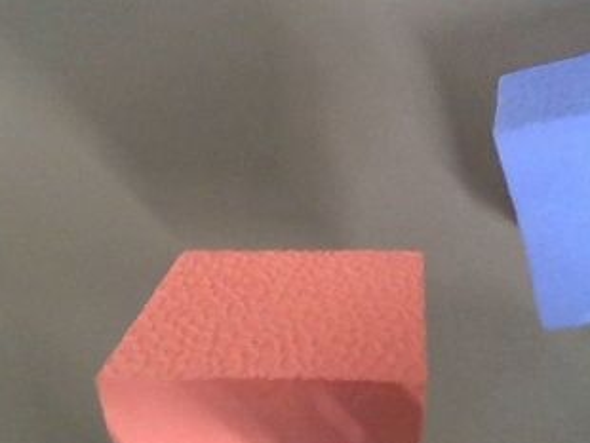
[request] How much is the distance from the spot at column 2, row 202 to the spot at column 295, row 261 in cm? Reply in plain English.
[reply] Estimated: 18.3 cm.
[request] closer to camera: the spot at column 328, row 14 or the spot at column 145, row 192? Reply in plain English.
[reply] It looks like the spot at column 328, row 14 is nearer.
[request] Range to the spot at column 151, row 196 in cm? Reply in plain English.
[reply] 28.4 cm, roughly.
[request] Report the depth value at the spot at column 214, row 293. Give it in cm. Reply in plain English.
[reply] 15.4 cm from the camera.
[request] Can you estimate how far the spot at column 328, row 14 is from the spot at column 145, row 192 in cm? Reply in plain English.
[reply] Around 9.9 cm, point to point.
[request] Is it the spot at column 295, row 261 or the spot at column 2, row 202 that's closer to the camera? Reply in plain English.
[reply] The spot at column 295, row 261 is in front.
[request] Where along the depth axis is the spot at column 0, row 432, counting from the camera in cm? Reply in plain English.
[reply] Somewhere near 36.5 cm.
